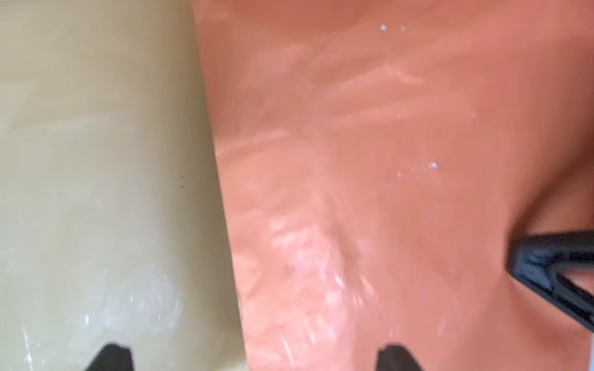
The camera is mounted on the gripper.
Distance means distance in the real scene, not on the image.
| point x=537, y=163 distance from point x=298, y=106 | 10.2 cm. |
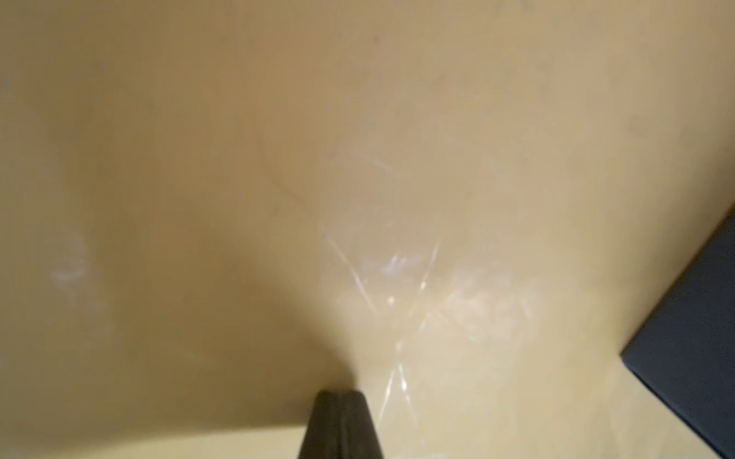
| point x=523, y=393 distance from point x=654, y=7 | 9.9 cm. |
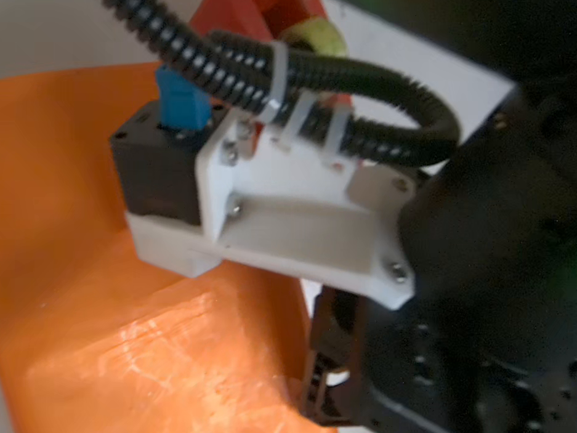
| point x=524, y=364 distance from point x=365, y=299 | 4.3 cm. |
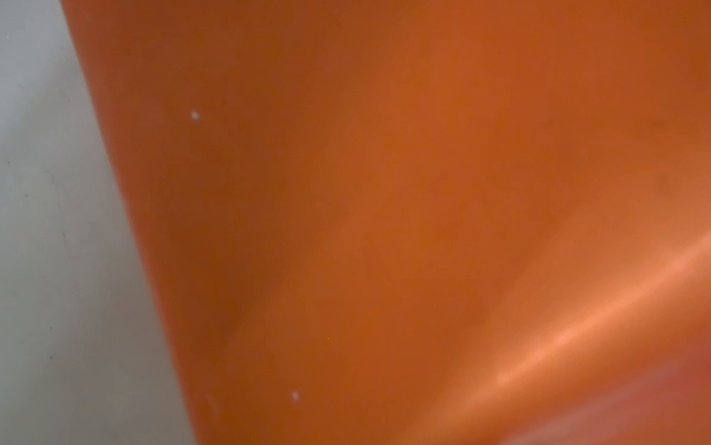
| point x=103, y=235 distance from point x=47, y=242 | 2.8 cm. |
